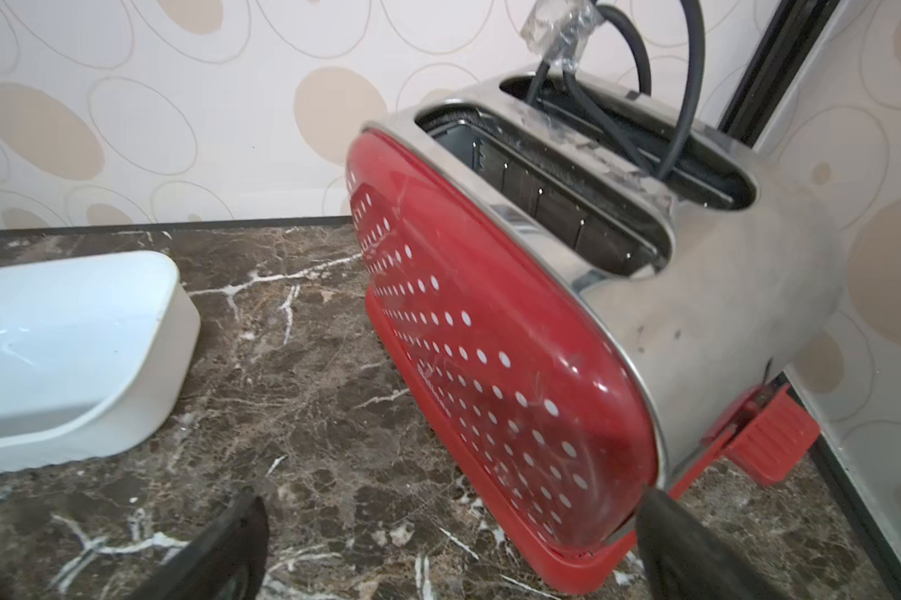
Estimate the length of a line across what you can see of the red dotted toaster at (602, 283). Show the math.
True size ≈ 24.6 cm
Opposite edges: (414, 396), (781, 177)
Size in the image = √((781 - 414)² + (396 - 177)²) = 427 px
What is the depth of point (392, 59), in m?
0.376
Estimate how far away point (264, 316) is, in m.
0.376
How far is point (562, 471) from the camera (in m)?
0.151
